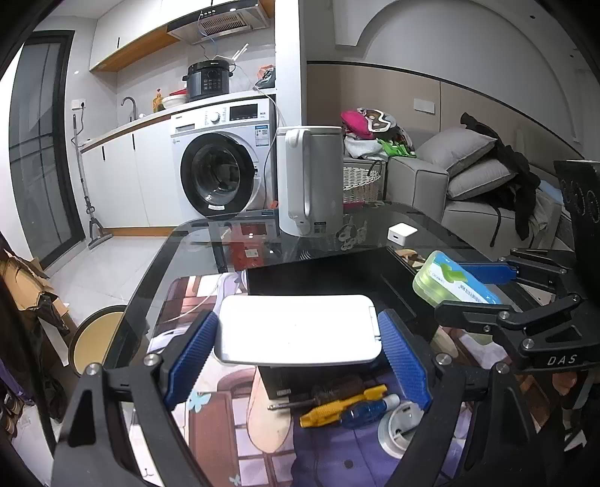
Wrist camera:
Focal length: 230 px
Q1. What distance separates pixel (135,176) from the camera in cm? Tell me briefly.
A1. Depth: 129.5 cm.

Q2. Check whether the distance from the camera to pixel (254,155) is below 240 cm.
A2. yes

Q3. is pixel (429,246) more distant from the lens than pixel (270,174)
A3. no

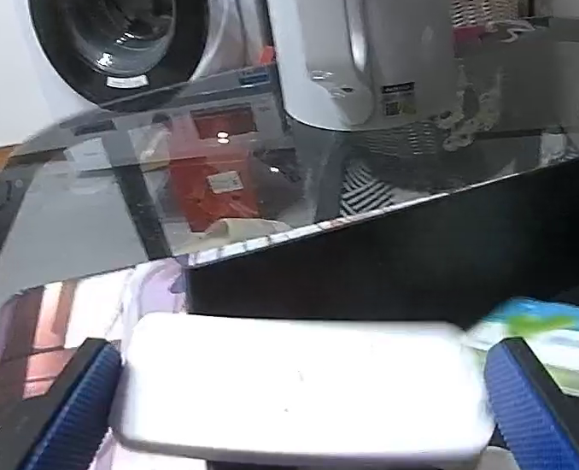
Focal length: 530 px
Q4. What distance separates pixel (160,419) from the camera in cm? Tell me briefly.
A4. Depth: 10.8 cm.

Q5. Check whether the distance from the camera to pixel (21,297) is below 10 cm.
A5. no

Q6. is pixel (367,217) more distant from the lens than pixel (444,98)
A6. no

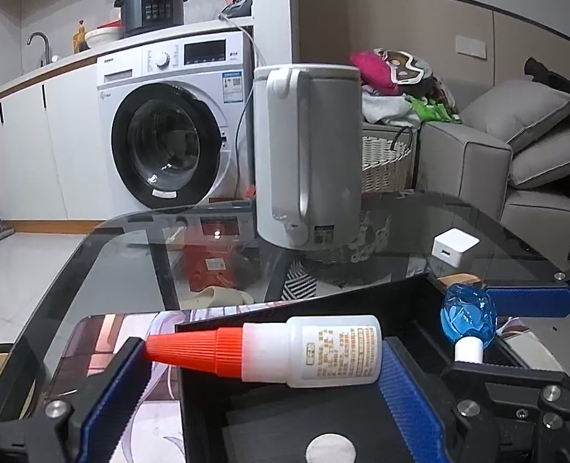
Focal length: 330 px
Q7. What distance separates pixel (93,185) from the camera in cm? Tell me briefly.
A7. Depth: 133.2 cm.

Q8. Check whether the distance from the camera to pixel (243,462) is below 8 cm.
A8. no

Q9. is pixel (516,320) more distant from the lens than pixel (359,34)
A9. no

